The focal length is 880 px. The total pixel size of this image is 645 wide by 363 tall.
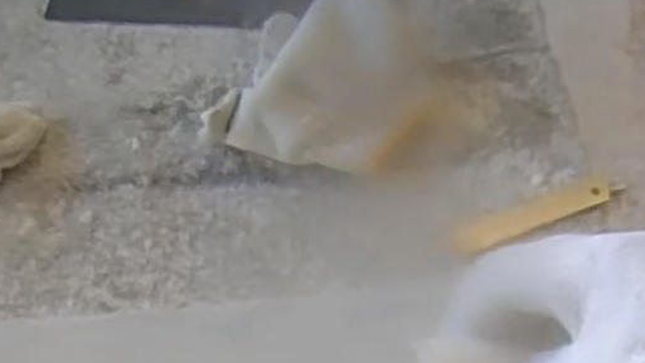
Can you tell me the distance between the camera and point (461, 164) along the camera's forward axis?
1.679ft

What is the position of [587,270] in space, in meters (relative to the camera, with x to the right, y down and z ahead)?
(0.094, 0.032, 0.318)

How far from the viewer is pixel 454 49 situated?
0.553 m

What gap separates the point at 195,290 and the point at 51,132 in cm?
14.2

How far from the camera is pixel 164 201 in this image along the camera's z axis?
506 millimetres

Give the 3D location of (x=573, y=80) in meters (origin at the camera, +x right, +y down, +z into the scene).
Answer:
(0.152, -0.061, 0.554)

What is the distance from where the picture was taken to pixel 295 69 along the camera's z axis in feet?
1.627

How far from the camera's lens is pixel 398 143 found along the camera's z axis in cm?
51.4

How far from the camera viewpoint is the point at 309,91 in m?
0.499

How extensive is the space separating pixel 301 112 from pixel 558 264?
0.695 feet

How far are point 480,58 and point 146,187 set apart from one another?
21.7 cm

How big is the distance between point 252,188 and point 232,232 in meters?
0.031

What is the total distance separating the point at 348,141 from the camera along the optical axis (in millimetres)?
507

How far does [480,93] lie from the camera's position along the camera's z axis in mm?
539

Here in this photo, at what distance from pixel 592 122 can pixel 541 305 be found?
0.236 metres

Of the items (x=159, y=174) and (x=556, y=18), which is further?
(x=556, y=18)

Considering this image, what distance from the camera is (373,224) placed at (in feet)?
1.626

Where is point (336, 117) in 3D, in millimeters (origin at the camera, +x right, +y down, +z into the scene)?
(8, -35, 504)

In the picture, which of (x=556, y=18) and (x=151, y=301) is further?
(x=556, y=18)

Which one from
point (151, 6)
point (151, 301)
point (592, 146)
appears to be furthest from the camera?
point (151, 6)

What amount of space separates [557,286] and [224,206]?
230 mm

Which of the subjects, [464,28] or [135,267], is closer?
[135,267]

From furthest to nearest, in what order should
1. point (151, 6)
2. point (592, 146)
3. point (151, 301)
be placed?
point (151, 6)
point (592, 146)
point (151, 301)
